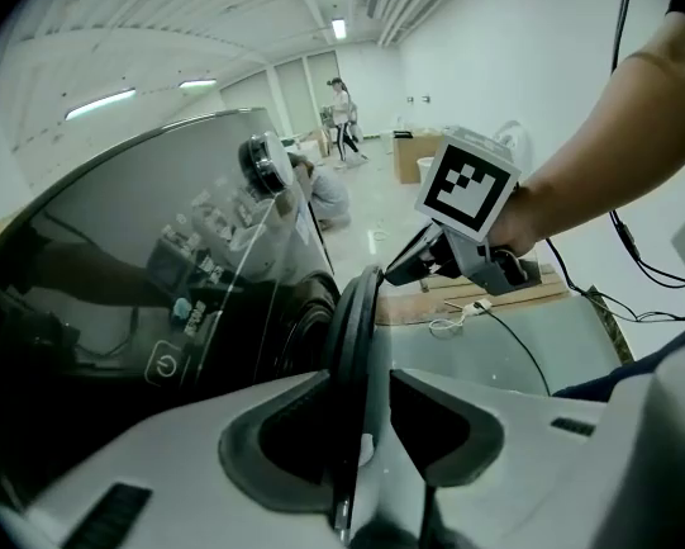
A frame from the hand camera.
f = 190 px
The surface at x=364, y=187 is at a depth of two thousand five hundred seventy-three millimetres.
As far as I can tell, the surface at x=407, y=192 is two thousand two hundred seventy-nine millimetres from the camera.
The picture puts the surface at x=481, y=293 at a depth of nine hundred twenty-three millimetres.
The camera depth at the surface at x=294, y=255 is two hundred twelve millimetres.
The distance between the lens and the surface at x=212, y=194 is one hundred three millimetres.
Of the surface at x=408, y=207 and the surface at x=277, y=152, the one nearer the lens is the surface at x=277, y=152.
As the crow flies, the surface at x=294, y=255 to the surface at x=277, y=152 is one hundred ten millimetres.
